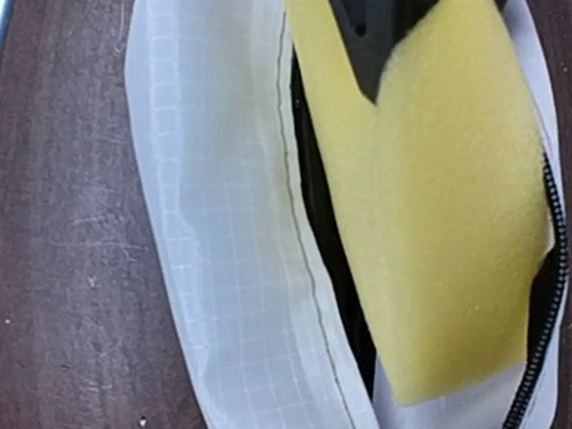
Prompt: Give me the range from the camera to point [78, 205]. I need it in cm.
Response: approx. 18.0cm

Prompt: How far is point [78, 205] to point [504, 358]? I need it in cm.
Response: approx. 15.6cm

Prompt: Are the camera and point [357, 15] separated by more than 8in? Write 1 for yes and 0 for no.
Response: 0

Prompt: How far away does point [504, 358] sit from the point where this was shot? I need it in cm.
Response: approx. 8.4cm

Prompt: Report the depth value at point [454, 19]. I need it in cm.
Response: approx. 6.2cm

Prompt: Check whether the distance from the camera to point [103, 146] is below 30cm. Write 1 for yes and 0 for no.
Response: 1

